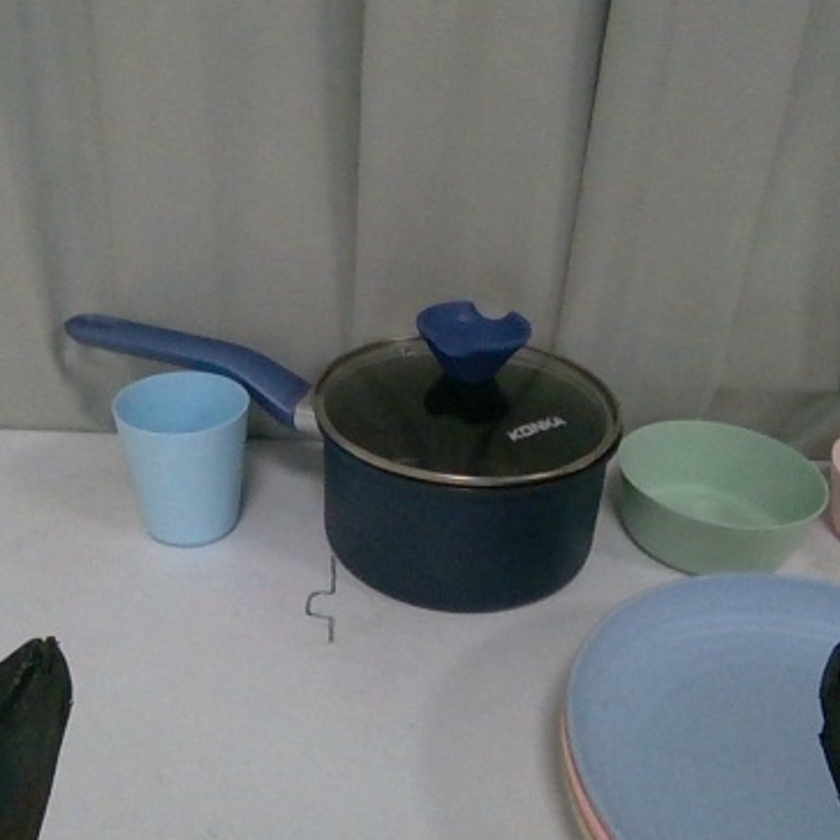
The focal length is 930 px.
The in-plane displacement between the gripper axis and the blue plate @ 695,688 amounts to 16 cm to the right and 25 cm down.
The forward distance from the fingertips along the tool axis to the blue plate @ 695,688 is 25 cm.
